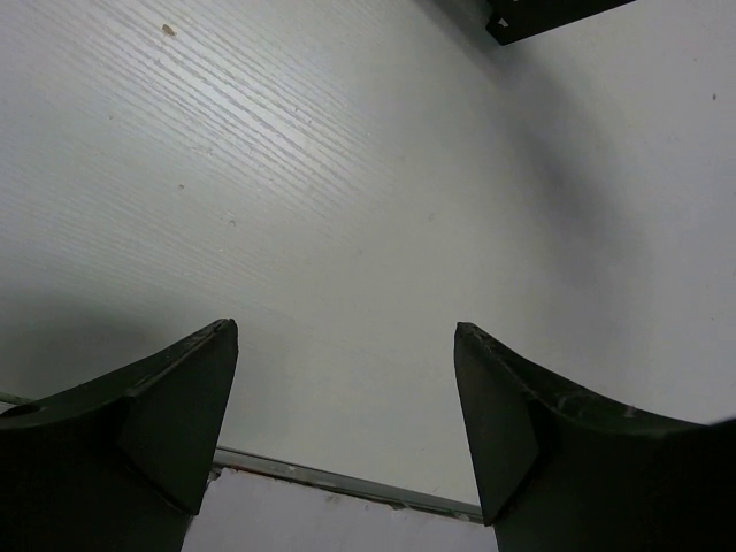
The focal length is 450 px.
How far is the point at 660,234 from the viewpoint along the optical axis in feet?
1.551

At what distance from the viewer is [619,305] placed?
462mm

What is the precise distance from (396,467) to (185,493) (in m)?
0.286

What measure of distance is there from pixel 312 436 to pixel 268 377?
2.34 inches

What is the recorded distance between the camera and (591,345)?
0.455 metres

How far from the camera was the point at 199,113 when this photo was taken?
247 mm

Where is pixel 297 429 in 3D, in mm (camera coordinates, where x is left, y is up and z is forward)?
(43, -104, 316)

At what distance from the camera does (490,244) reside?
364 millimetres

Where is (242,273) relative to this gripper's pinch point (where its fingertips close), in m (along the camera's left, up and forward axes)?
(0.066, 0.021, 0.126)

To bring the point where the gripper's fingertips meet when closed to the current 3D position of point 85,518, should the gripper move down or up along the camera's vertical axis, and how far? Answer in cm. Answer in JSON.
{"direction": "down", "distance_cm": 2.2}

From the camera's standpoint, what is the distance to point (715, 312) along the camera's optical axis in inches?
22.15

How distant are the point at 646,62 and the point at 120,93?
43.8 centimetres

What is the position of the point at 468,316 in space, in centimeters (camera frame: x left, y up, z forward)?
(-8.9, -3.0, 36.8)

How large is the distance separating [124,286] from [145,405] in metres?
0.182

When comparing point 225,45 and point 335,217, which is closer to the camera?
point 225,45

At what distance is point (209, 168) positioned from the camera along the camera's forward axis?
0.255 m

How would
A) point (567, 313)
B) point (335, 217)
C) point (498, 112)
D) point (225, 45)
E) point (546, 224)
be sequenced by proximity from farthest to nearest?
point (567, 313) → point (546, 224) → point (498, 112) → point (335, 217) → point (225, 45)

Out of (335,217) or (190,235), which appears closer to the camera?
(190,235)

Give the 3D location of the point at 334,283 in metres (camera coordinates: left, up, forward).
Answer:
(0.017, -0.002, 0.306)

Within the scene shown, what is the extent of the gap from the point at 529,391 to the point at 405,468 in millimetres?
315

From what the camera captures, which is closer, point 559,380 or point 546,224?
point 559,380

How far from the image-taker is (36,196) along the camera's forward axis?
0.723 feet

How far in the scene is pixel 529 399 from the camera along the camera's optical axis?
0.082m

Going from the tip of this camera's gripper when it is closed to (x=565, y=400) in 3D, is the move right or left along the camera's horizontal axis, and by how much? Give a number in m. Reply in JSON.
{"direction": "right", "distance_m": 0.042}

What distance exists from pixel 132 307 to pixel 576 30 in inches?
15.29

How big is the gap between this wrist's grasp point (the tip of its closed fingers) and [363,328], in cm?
17.6

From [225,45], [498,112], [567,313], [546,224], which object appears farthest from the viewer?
[567,313]
